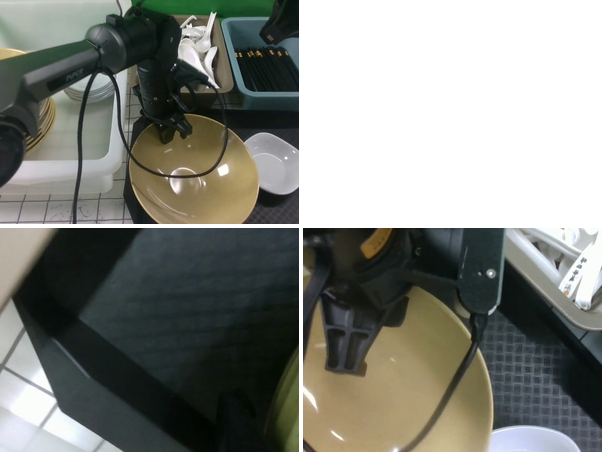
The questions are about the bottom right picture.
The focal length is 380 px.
Q: Order the surface at column 564, row 244 and the yellow label at column 383, row 235 by distance to the camera: which is closest?
A: The yellow label at column 383, row 235.
Q: Which is more close to camera, the surface at column 366, row 259 or the surface at column 574, row 295?
A: The surface at column 366, row 259.
Q: Which lies at the greater depth: the surface at column 502, row 299 or the surface at column 366, row 279?
A: The surface at column 502, row 299.
Q: How far do you reckon the yellow label at column 383, row 235 is from the surface at column 564, row 244?
A: Approx. 21.8 cm.
Q: closer one? the surface at column 481, row 297 / the surface at column 599, row 391
A: The surface at column 481, row 297.
Q: Distance from the surface at column 502, row 299 to the surface at column 574, row 295?
A: Approx. 8.3 cm.
